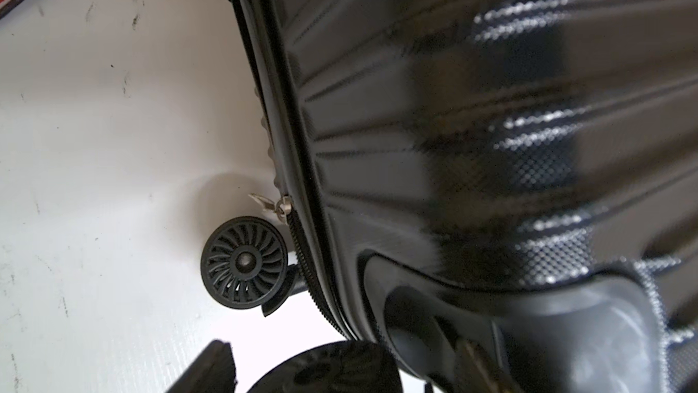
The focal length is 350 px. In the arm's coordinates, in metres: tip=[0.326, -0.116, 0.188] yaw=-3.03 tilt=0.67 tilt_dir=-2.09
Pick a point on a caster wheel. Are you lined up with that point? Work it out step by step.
Caster wheel: at (245, 254)
Spot straight below the gripper: (252, 255)
Gap right in the image ≈ -0.004 m
Gap up in the image ≈ 0.000 m
Image right, in the arm's axes = (cos(yaw), sin(yaw)) = (cos(-3.03), sin(-3.03)) = (-0.994, -0.111)
Image up, in the arm's axes = (-sin(yaw), cos(yaw)) = (0.111, -0.994)
Move = gap right × image right + gap up × image up = -0.004 × (-0.994, -0.111) + 0.000 × (0.111, -0.994) = (0.004, 0.000) m
New position = tip + move = (0.326, -0.116) + (0.004, 0.000) = (0.330, -0.116) m
Length of the move = √(0.004² + 0.000²) = 0.004 m
Lined up (within 0.02 m)? 0.004 < 0.02, so yes
